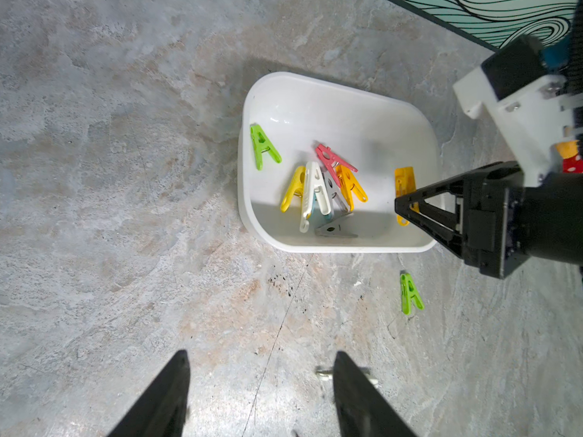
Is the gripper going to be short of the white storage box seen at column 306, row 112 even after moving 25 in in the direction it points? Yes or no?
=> no
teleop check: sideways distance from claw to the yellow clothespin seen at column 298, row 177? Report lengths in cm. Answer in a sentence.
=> Measured left/right from the fingertips, the yellow clothespin seen at column 298, row 177 sits 4.4 cm to the right.
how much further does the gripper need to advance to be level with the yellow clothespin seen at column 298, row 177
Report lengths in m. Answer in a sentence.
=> The axial distance from the jaws to the yellow clothespin seen at column 298, row 177 is 0.227 m.
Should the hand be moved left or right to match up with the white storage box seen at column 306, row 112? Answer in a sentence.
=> From the hand's current position, the white storage box seen at column 306, row 112 is to the right.
